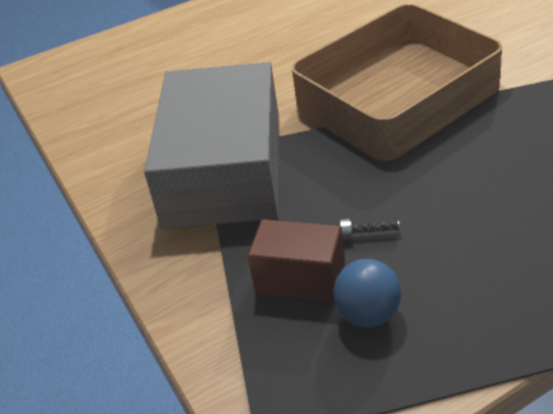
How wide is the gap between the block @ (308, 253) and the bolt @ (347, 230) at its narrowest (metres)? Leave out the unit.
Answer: 0.018
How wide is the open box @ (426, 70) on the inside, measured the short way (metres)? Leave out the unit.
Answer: 0.117
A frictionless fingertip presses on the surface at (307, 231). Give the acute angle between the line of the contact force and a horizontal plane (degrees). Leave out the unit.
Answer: 90
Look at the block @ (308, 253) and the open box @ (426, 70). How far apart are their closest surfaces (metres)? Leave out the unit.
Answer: 0.114
